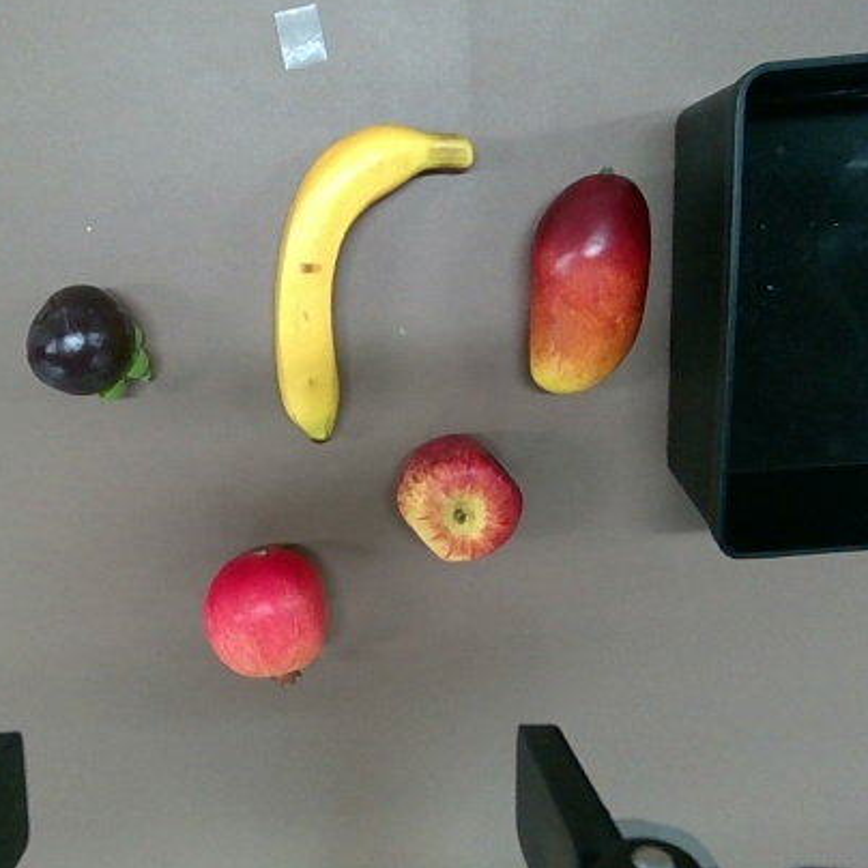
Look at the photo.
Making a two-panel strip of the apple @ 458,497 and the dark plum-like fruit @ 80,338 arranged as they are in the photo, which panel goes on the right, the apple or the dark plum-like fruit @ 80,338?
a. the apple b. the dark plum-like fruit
a. the apple
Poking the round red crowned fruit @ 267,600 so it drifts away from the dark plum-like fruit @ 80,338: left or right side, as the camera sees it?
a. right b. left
b. left
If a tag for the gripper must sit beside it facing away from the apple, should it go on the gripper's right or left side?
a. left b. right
a. left
